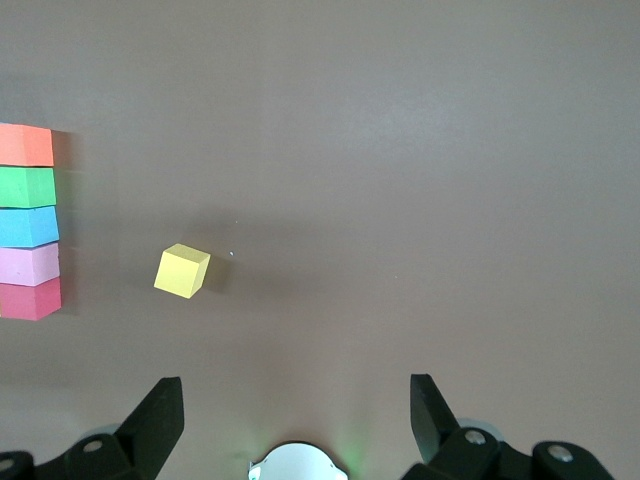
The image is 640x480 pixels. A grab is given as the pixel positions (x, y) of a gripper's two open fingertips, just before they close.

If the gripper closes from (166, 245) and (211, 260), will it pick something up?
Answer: Yes

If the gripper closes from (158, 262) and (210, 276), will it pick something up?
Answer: Yes

